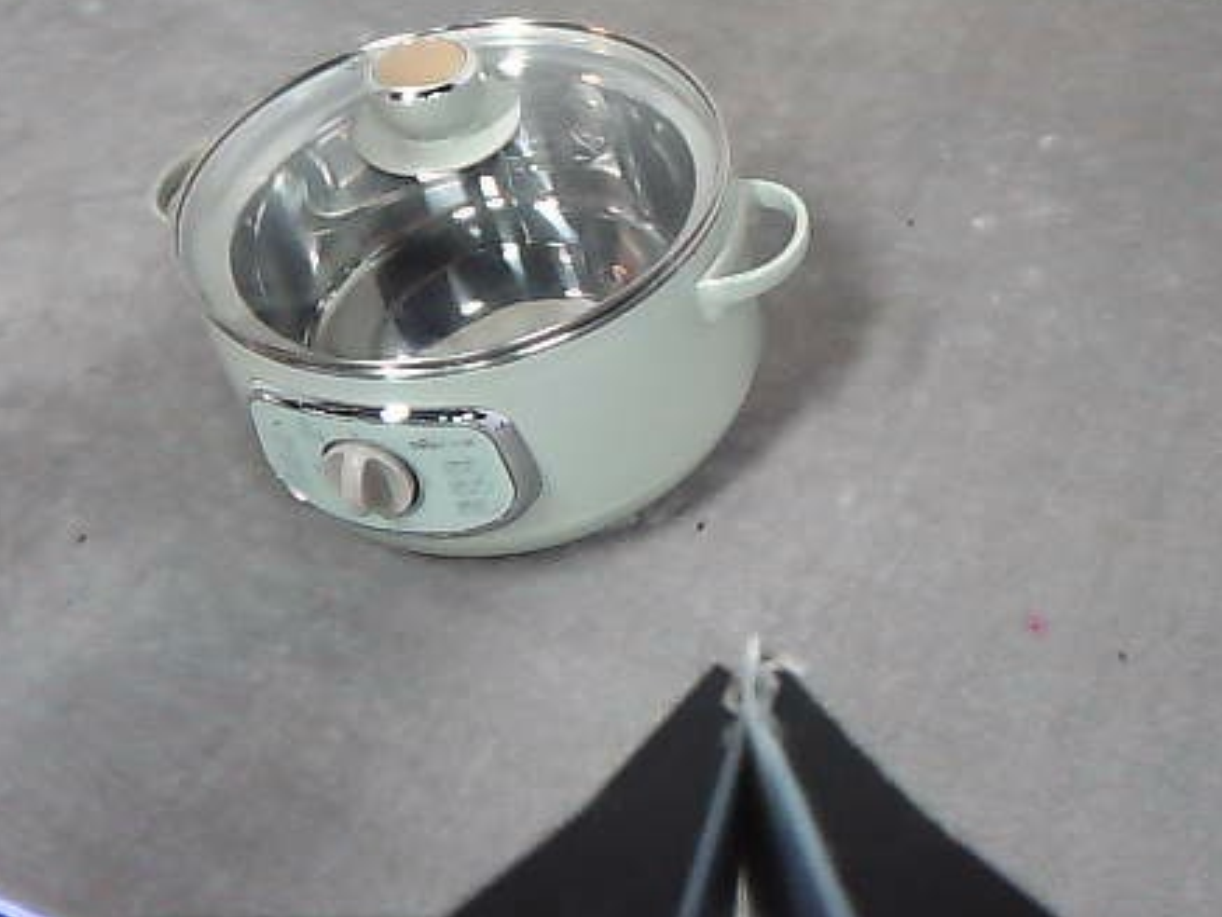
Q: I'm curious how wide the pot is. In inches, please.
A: Approximately 8.5 inches.
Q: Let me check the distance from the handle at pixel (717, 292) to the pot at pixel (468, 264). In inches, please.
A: I get 7.1 inches.
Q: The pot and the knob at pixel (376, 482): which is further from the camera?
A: It would be the pot.
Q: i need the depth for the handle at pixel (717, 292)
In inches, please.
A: That's 20.2 inches.
